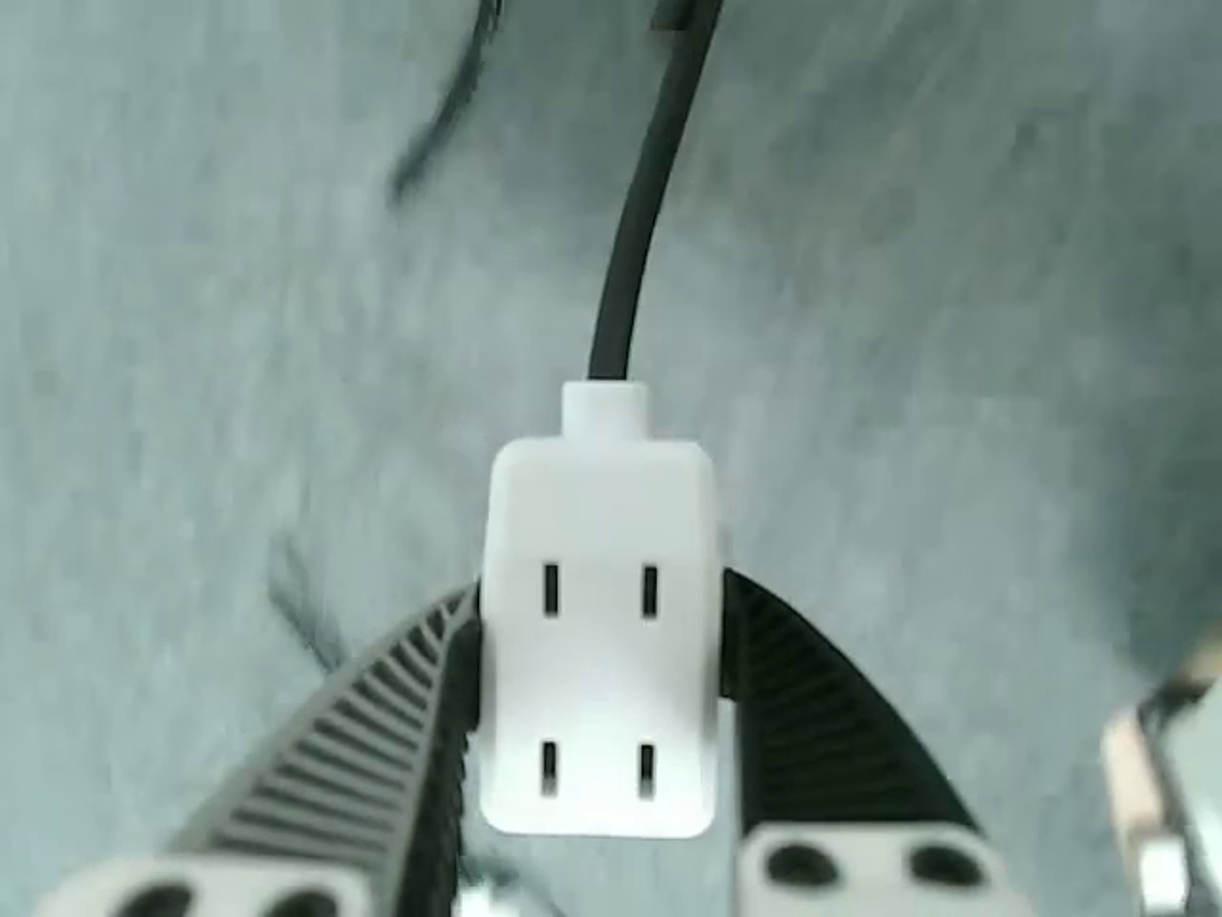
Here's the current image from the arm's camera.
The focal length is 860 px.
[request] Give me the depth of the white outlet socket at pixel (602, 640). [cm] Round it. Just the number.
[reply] 12
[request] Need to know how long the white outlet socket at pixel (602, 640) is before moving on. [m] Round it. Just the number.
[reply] 0.06
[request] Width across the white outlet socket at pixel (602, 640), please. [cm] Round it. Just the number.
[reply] 3
